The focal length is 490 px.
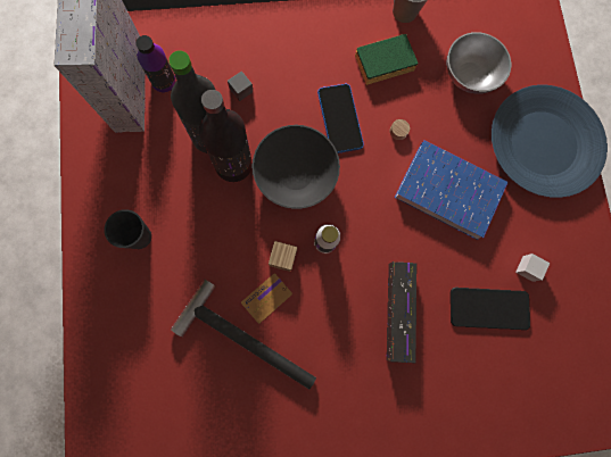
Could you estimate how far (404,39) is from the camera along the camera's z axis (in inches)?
40.23

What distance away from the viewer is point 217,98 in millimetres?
694

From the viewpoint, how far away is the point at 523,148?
101.8 cm

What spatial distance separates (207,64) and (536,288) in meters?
0.819

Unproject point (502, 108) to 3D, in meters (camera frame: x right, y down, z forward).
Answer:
(0.415, -0.253, 1.012)

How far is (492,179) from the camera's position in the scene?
3.201 ft

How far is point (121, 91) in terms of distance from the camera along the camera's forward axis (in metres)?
0.852

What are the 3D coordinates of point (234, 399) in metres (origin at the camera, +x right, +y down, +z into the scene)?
(-0.130, 0.316, 0.908)

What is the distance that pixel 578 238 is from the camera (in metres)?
0.992

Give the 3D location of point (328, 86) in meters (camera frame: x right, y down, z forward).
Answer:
(0.048, -0.299, 1.020)

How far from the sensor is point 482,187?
97.2 cm

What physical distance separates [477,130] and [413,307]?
40.9 centimetres

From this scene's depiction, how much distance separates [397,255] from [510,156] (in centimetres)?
32.1

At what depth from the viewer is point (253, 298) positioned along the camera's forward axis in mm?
942

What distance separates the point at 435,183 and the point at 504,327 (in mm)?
312

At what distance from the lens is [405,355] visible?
896 millimetres

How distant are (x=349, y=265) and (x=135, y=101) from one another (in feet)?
1.719

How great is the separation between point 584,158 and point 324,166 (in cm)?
55.1
